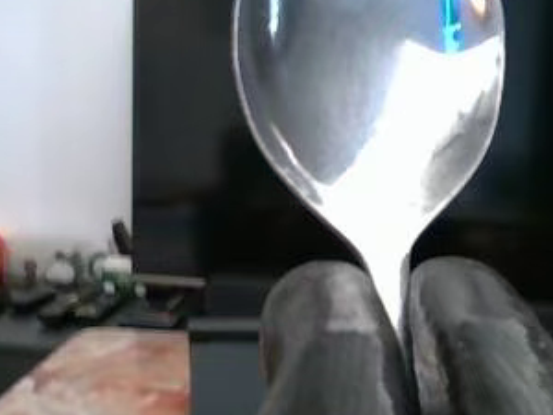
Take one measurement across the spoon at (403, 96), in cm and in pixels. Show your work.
True span ≈ 4.0 cm
Edge pixels: (240, 96), (500, 96)
Span in the image = 500 − 240 = 260 px
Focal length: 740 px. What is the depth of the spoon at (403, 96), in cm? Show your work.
Depth = focal length × true span / span in the image = 740 × 4.0 / 260 = 11.4 cm
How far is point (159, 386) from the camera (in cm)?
61.7
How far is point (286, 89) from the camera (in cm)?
10.9
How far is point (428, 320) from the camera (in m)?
0.08
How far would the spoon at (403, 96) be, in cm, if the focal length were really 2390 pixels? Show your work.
Depth = focal length × true span / span in the image = 2390 × 4.0 / 260 = 36.8 cm
